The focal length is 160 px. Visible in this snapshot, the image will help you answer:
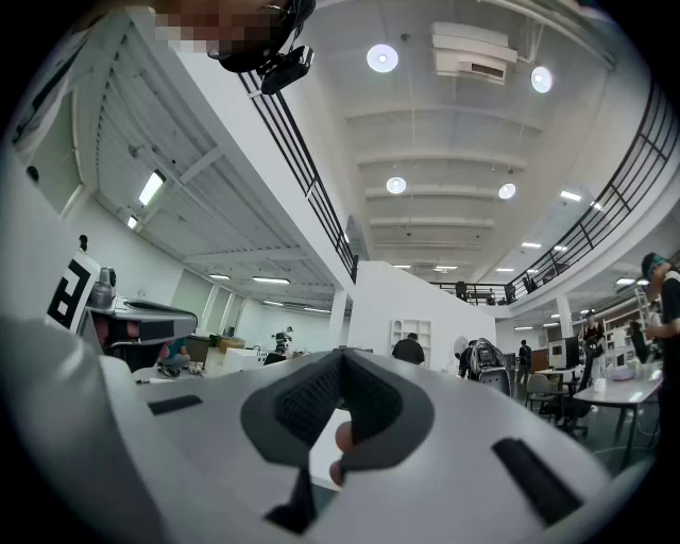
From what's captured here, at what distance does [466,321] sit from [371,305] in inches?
110.60

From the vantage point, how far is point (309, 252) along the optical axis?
254.9 centimetres

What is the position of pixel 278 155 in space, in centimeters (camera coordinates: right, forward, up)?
(-71.1, 151.7, 131.3)

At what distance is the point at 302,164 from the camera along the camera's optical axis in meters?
2.343

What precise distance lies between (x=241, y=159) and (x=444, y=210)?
725.6cm

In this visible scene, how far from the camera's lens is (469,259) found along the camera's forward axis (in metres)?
7.968

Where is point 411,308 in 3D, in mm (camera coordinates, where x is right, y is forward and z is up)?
(1928, 4174, -1020)

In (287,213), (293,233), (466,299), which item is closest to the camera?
(287,213)

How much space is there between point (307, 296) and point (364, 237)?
3358mm

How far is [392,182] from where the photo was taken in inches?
157.47

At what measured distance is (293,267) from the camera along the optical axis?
3.840 meters

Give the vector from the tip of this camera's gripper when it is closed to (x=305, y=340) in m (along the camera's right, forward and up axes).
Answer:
(-1.601, 6.598, -2.996)

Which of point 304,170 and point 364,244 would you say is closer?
point 304,170

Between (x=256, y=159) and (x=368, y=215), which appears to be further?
(x=368, y=215)

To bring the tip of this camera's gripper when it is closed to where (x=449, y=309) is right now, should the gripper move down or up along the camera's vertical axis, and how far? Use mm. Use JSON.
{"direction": "down", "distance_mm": 1009}

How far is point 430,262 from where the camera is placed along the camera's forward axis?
28.808 ft

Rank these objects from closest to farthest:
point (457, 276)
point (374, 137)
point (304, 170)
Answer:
point (304, 170) → point (374, 137) → point (457, 276)

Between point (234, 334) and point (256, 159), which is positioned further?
point (234, 334)

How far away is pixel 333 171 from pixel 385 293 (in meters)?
3.703

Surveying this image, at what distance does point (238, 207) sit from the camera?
218.7 cm

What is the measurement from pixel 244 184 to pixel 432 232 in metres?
7.685

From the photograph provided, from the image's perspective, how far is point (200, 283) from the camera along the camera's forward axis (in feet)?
18.963

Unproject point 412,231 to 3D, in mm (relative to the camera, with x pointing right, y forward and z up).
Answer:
(3392, 7202, 1946)

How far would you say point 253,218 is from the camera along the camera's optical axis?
237.5cm

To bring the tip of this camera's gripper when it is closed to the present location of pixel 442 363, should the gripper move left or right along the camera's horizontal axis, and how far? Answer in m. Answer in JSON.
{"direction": "right", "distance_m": 2.566}

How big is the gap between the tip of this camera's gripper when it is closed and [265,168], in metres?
1.833

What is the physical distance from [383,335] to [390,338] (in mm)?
214
